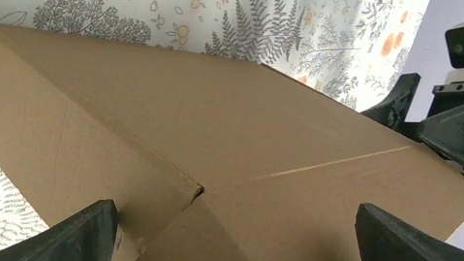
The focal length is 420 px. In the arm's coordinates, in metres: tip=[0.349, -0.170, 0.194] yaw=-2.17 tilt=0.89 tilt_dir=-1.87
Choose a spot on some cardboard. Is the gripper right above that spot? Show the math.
Cardboard: at (237, 165)
Where the gripper would land: (238, 203)
Error right in the image ~ 0.009 m
Error up in the image ~ 0.008 m
Image right, in the arm's axes = (cos(yaw), sin(yaw)) = (cos(-2.17), sin(-2.17)) = (-0.564, -0.826)
Image up, in the arm's axes = (-sin(yaw), cos(yaw)) = (0.826, -0.564)
Move = error right * image right + error up * image up = 0.009 * (-0.564, -0.826) + 0.008 * (0.826, -0.564) = (0.002, -0.012) m
New position = tip + move = (0.349, -0.170) + (0.002, -0.012) = (0.351, -0.182) m
Length of the move = sqrt(0.002**2 + (-0.012)**2) = 0.012 m
Lined up (within 0.02 m)? 0.012 < 0.02, so yes
